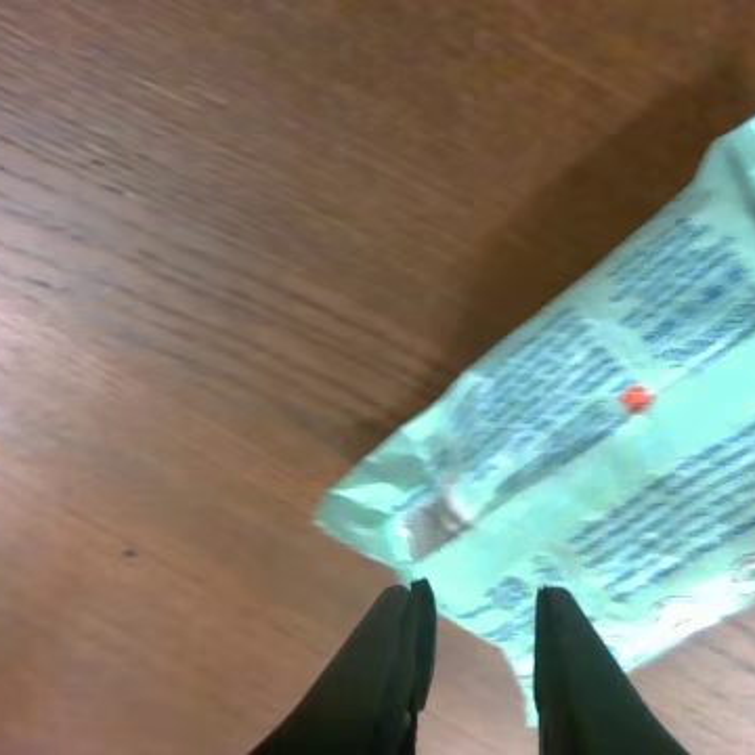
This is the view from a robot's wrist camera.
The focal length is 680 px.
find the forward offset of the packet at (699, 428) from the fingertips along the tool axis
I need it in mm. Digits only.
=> 43
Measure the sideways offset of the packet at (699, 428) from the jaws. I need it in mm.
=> right by 44
